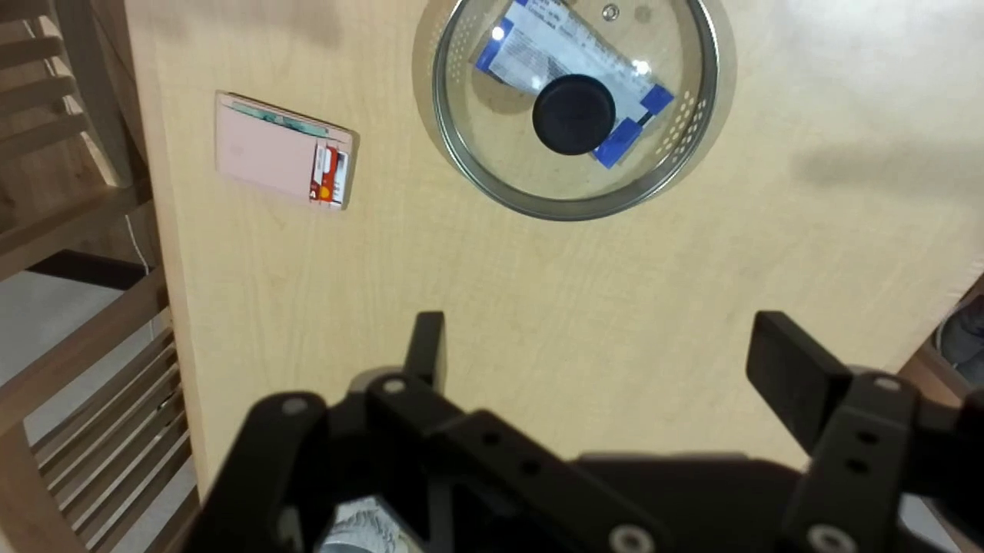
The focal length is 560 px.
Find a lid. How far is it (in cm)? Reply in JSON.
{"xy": [574, 114], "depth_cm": 36.8}
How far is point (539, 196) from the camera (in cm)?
48.9
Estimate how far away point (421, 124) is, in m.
0.462
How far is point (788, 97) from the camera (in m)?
0.428
